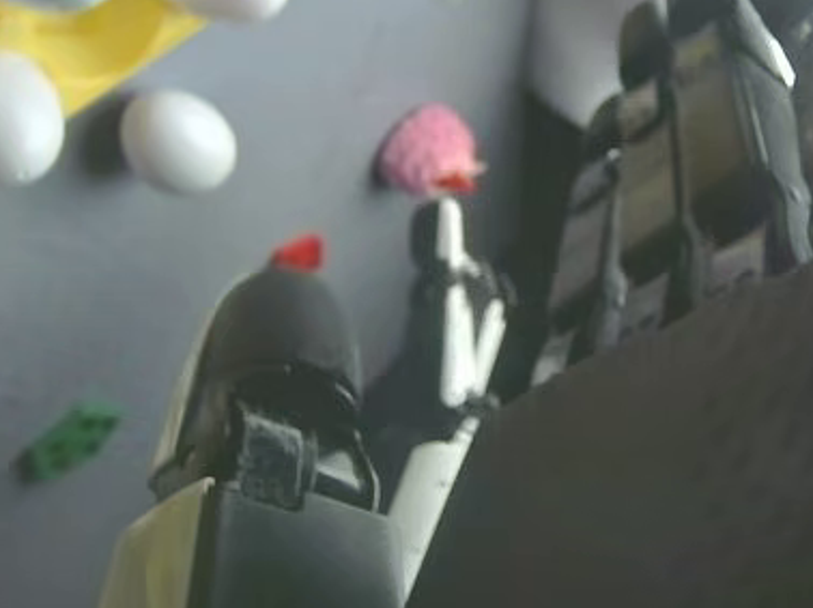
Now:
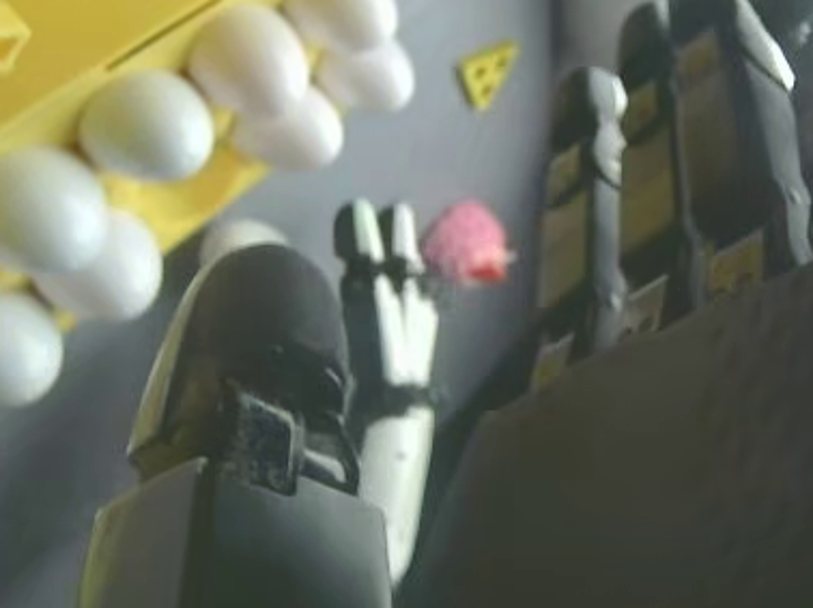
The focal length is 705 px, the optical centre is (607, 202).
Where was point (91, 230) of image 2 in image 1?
out of view
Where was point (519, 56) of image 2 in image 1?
out of view
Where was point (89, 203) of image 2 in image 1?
out of view
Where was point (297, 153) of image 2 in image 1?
out of view
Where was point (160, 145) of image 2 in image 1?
out of view
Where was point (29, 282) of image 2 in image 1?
out of view
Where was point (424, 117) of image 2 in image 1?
out of view
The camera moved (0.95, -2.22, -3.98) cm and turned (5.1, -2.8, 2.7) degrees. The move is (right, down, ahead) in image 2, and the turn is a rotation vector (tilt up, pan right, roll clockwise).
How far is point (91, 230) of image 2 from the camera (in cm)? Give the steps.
Same point in image 1: out of view, so can't triangulate
Estimated depth ≈ 24.1 cm
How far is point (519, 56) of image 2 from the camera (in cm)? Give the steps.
Same point in image 1: out of view, so can't triangulate
Estimated depth ≈ 52.5 cm
